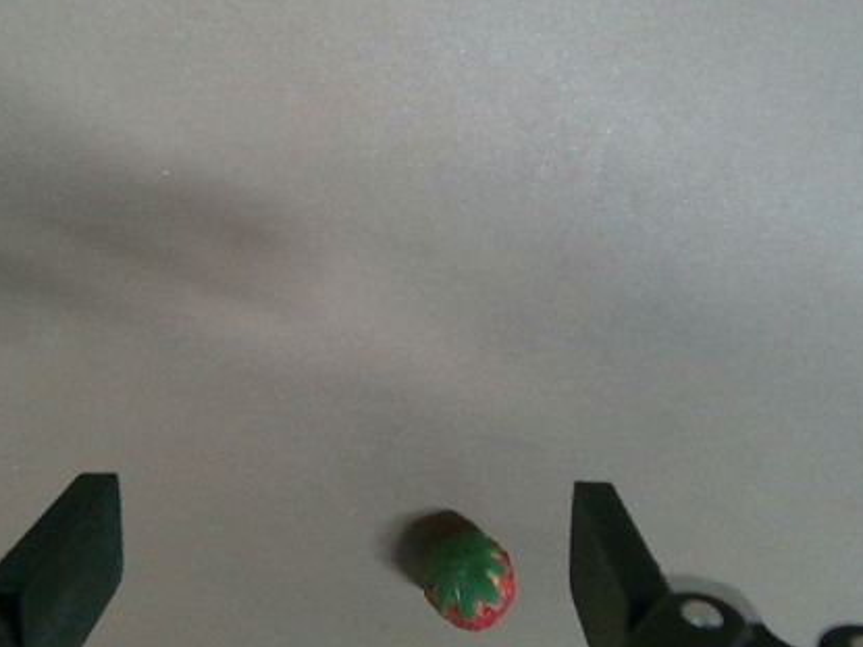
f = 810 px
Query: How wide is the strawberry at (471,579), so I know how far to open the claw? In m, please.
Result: Approximately 0.030 metres.
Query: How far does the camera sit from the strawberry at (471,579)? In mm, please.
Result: Depth: 255 millimetres.
